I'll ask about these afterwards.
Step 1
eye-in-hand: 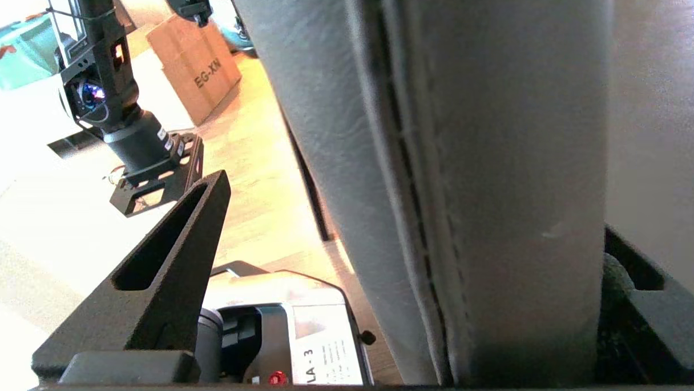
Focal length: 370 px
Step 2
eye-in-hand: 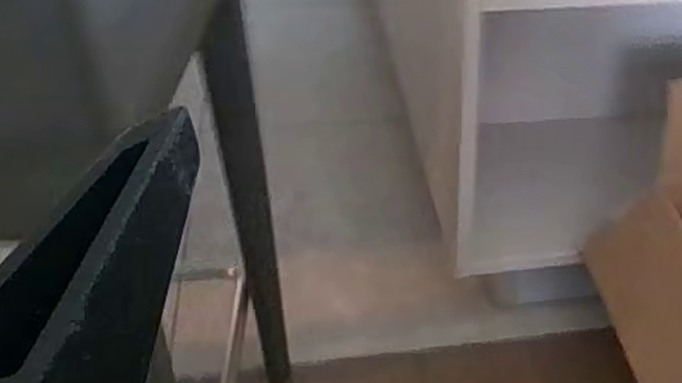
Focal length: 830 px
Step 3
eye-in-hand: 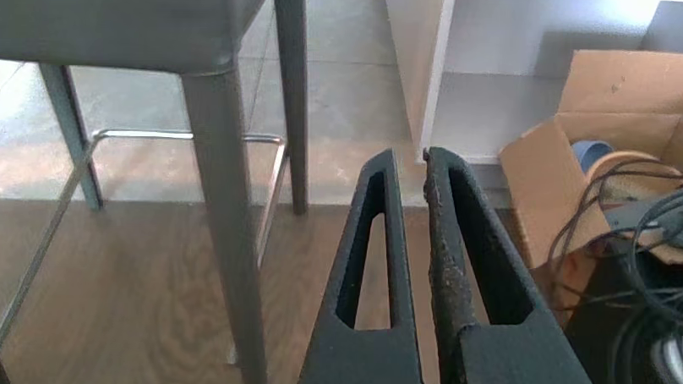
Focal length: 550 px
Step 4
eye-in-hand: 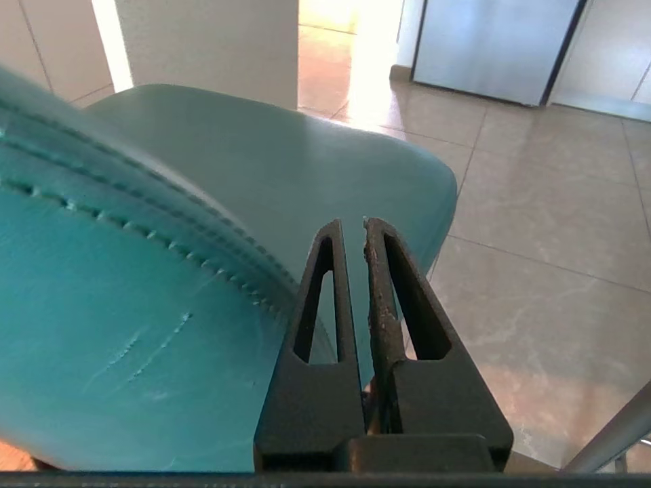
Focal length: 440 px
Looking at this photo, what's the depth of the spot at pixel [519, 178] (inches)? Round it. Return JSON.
{"estimate_in": 60}

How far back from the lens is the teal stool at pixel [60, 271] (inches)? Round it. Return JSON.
{"estimate_in": 3}

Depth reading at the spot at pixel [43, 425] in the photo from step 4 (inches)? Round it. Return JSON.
{"estimate_in": 5}

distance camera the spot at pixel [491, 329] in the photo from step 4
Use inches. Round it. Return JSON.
{"estimate_in": 41}

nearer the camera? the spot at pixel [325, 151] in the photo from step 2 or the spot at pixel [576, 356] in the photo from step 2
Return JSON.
{"estimate": "spot at pixel [576, 356] in the photo from step 2"}

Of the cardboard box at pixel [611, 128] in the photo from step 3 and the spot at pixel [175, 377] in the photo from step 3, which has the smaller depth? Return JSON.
{"estimate": "spot at pixel [175, 377] in the photo from step 3"}

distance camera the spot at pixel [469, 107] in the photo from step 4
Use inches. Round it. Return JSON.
{"estimate_in": 76}

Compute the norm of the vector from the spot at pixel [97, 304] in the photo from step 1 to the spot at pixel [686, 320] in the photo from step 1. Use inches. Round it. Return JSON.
{"estimate_in": 4}

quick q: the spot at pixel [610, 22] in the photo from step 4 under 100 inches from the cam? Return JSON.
{"estimate": true}

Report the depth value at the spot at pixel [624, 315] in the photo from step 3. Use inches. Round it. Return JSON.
{"estimate_in": 25}

